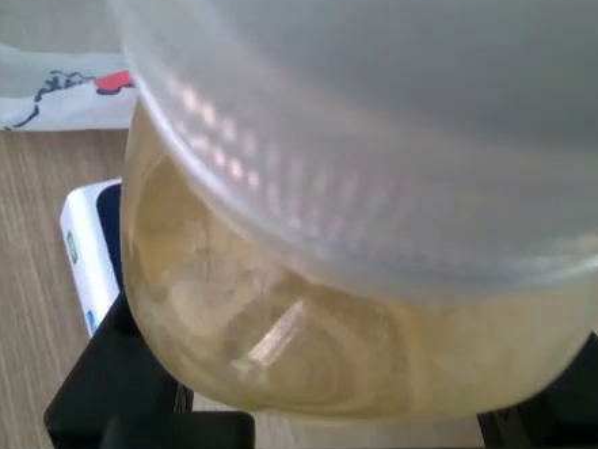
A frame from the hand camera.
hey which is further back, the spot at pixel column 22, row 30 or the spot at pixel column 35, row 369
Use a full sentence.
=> Between the spot at pixel column 35, row 369 and the spot at pixel column 22, row 30, the one that lies farther from the camera is the spot at pixel column 22, row 30.
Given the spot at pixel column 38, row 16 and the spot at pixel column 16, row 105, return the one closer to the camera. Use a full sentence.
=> Comparing how far the spot at pixel column 38, row 16 and the spot at pixel column 16, row 105 are from the camera, the nearer is the spot at pixel column 16, row 105.
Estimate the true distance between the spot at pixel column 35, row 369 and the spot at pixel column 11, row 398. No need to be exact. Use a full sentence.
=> Going straight from the spot at pixel column 35, row 369 to the spot at pixel column 11, row 398 covers 17 mm.
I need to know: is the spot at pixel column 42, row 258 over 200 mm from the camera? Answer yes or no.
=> Yes
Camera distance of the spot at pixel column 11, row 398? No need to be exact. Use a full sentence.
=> The depth of the spot at pixel column 11, row 398 is 218 mm.
